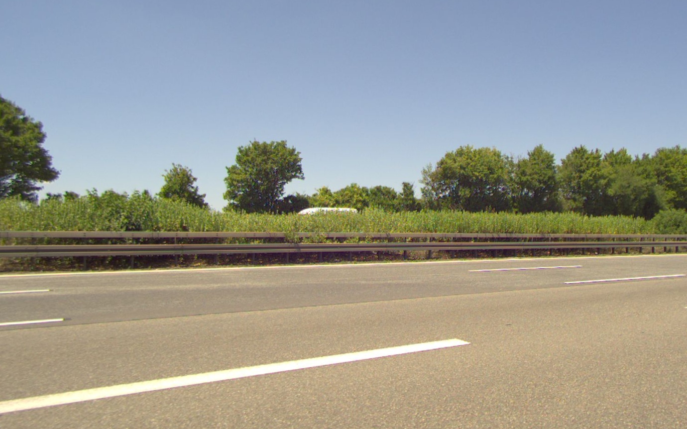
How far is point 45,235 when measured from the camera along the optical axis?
47.6 ft

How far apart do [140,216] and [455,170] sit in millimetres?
41871

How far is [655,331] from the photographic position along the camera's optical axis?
22.8 feet

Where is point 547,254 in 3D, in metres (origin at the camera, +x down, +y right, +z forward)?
(1.88, 10.05, 23.82)

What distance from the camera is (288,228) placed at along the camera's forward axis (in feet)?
59.4

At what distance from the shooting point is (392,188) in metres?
50.1

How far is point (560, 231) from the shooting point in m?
25.6

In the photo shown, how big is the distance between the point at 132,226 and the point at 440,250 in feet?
44.5

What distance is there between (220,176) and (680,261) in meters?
31.8

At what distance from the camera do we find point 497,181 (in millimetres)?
55314

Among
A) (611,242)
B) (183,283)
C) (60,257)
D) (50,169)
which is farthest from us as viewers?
(50,169)

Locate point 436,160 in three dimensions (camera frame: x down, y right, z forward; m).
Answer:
(-5.70, 10.18, 53.06)

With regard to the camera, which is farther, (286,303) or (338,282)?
(338,282)

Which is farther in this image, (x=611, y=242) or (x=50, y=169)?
(x=50, y=169)

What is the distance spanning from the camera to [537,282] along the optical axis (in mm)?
12519

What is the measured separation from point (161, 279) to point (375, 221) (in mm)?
10027

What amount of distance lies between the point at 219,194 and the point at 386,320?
114 ft

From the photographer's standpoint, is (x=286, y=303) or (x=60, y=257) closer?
(x=286, y=303)

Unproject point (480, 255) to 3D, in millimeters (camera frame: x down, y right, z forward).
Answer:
(1801, 6244, 22120)

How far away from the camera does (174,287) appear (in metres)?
10.8

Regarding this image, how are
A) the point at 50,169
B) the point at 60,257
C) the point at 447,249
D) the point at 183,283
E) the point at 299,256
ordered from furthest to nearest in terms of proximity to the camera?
the point at 50,169 → the point at 447,249 → the point at 299,256 → the point at 60,257 → the point at 183,283

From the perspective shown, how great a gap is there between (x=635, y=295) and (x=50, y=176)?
3760cm

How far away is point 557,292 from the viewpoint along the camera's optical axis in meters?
10.9
